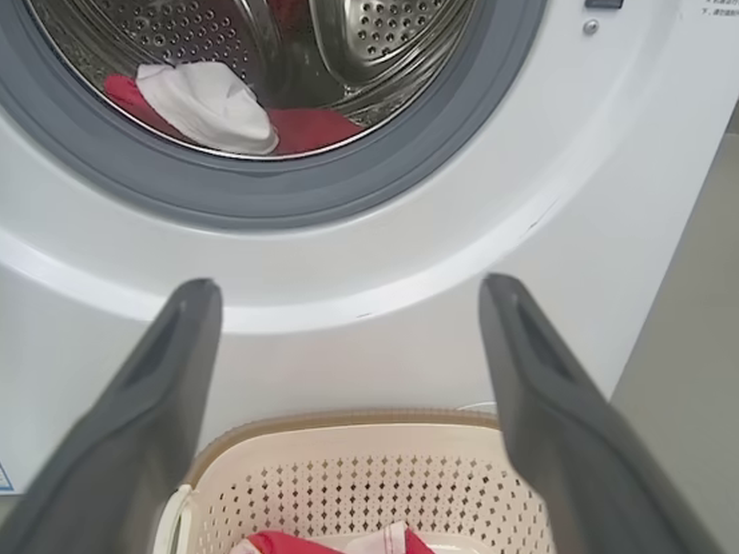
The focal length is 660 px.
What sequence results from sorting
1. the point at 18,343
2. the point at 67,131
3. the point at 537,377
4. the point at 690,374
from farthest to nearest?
the point at 690,374
the point at 18,343
the point at 67,131
the point at 537,377

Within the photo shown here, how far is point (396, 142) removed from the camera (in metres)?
0.41

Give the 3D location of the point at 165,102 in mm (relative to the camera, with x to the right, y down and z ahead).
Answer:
(-145, -123, 446)

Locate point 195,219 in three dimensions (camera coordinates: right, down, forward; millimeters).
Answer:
(-114, -37, 425)

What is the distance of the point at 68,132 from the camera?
0.38m

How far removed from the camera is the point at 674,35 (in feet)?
1.16

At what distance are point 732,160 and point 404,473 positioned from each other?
936 mm

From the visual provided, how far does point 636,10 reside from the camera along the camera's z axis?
357 millimetres

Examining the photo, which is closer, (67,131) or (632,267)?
(67,131)

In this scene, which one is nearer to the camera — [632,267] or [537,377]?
[537,377]

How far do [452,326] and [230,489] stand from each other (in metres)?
0.21

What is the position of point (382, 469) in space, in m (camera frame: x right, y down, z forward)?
(0.011, 0.156, 0.556)

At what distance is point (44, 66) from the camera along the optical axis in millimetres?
372

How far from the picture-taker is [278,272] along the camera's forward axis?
1.503 ft

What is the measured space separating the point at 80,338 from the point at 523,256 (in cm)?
31.0

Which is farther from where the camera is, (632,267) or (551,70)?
(632,267)

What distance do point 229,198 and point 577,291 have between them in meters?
0.25

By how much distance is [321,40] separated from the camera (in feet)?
2.11

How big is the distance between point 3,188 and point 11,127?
0.145 feet

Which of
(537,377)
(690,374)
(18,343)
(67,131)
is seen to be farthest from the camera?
(690,374)

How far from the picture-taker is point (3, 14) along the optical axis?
0.33 meters

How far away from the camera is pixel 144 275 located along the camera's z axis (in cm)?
44.6

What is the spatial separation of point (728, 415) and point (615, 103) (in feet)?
1.58
